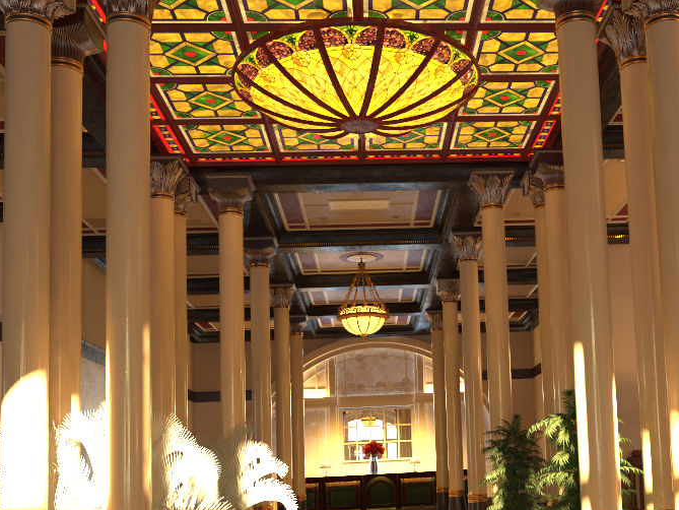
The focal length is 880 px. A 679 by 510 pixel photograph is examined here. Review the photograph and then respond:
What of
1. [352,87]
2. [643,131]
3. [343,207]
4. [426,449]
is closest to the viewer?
[643,131]

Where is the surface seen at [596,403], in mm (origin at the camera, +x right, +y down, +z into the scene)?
(2188, 1243, 7210)

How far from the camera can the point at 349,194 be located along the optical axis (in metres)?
15.6

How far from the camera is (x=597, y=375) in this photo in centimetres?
727

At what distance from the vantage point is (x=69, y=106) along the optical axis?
29.3 ft

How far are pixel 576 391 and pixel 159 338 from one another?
6.67 meters

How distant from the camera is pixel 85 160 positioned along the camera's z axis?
1305cm

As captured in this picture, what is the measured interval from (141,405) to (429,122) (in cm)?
576

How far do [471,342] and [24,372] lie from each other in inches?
405

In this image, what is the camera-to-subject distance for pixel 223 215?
44.7 ft

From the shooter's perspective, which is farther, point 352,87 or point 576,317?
point 352,87

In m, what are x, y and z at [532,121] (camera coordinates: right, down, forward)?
(2.68, -1.86, 12.50)

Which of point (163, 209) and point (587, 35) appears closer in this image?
point (587, 35)

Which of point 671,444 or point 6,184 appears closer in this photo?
point 671,444

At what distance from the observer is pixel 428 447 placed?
93.4ft

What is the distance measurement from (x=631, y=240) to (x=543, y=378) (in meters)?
4.84

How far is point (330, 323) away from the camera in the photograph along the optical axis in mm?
28259

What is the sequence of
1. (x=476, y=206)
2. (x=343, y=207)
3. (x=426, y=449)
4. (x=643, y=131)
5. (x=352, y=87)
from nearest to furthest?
(x=643, y=131), (x=352, y=87), (x=476, y=206), (x=343, y=207), (x=426, y=449)

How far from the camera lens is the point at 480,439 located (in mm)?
15991

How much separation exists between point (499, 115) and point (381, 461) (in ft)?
60.3

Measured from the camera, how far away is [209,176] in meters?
13.6

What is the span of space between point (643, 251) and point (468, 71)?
341cm

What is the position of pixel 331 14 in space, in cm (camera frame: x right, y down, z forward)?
(-8, -247, 976)
